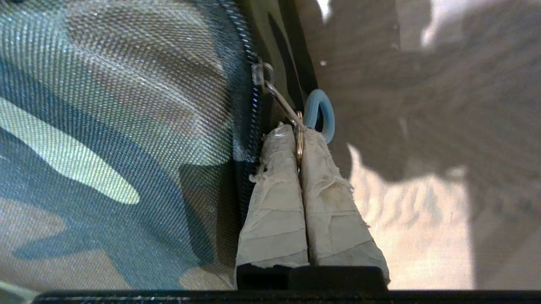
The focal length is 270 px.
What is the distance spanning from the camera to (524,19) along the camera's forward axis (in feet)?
0.63

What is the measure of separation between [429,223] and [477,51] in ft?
0.63

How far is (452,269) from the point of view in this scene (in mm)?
341

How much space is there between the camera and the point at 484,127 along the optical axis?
0.788ft

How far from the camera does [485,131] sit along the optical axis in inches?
9.51

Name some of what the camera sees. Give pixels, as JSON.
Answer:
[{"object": "camouflage fabric", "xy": [106, 127]}]

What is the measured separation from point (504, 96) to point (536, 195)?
0.12m

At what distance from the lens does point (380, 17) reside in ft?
0.69

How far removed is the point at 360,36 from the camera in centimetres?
22.0

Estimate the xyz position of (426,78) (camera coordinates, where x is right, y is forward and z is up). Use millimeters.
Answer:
(132, 227, 64)

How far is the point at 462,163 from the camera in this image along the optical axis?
0.874 ft

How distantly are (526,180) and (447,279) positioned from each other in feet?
0.55

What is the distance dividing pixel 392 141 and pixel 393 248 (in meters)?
0.15

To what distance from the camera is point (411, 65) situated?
22.4 centimetres

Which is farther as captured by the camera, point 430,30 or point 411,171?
point 411,171

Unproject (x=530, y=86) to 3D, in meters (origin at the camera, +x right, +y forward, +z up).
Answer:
(0.209, 0.215, 0.055)

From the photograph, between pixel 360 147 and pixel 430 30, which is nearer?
pixel 430 30

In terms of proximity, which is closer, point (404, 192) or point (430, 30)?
point (430, 30)
